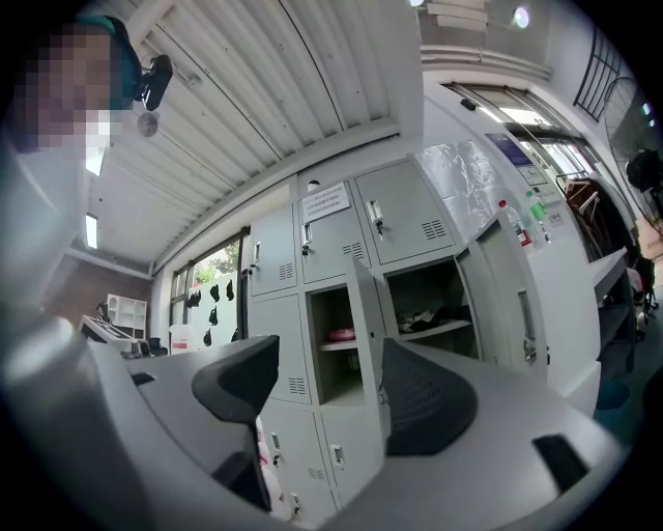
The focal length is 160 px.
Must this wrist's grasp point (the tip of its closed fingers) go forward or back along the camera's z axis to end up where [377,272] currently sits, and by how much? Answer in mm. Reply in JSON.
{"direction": "forward", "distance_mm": 400}

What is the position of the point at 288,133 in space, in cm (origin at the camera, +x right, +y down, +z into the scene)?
(-42.0, -126.5, 125.0)

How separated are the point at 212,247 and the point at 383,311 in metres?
2.847

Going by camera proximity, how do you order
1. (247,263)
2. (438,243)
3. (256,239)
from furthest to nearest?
(247,263), (256,239), (438,243)

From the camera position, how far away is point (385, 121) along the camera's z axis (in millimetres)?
1155

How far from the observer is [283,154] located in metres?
1.457

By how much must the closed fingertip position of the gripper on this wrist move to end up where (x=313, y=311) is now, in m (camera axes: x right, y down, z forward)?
(-0.062, 0.139, 0.479)

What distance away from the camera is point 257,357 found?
0.067 m

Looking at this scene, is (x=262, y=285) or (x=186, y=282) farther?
(x=186, y=282)

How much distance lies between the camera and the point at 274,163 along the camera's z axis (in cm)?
153.7

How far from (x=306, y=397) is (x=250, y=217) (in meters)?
1.994

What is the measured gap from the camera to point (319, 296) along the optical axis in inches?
26.42

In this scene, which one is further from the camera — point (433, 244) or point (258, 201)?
point (258, 201)

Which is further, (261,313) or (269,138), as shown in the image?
(269,138)

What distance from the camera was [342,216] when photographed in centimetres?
61.8

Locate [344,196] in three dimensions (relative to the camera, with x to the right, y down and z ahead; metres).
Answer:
(0.057, -0.282, 0.640)

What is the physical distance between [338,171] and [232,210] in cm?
142.3

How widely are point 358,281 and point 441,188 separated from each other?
2.062ft

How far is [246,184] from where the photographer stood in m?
1.637

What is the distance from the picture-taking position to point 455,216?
50.7cm

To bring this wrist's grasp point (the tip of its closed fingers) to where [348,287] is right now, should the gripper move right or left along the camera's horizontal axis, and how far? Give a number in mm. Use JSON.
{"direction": "right", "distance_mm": 37}

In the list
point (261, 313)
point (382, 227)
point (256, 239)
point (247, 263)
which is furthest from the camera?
point (247, 263)

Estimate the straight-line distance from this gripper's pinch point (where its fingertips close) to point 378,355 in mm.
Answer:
218

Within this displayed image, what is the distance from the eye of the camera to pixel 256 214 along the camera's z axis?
1.813 m

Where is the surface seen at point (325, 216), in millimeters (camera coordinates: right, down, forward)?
(-23, -195, 649)

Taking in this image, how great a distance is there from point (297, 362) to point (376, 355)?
0.384 metres

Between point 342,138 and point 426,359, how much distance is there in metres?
1.740
